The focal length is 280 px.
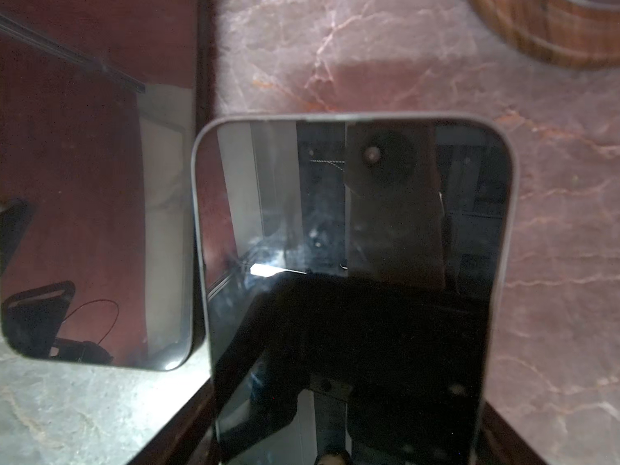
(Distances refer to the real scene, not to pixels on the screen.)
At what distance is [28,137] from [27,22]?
35 mm

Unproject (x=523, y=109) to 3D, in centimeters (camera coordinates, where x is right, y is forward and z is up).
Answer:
(7.1, 8.6, 3.8)

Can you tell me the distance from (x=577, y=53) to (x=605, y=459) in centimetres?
12.7

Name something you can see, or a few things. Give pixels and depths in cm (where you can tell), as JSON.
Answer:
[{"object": "counter", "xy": [580, 268], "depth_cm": 8.6}, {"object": "phone", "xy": [346, 246]}]

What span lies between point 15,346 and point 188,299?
66mm

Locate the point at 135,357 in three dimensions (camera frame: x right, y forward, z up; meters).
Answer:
(-0.060, 0.100, -0.040)

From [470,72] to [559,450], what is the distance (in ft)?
0.411

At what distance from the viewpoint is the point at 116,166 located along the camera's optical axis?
0.318ft

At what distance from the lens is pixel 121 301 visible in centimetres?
10.0

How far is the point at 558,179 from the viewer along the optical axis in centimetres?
8.5

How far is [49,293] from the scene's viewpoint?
10.4 cm

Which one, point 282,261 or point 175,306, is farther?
point 175,306

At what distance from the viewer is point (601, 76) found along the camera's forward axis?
0.270ft

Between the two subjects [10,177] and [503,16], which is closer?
[503,16]

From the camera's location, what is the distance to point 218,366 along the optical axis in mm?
84

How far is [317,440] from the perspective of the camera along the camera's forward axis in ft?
0.251

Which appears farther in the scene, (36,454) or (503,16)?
(36,454)

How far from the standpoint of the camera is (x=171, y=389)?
0.106 metres
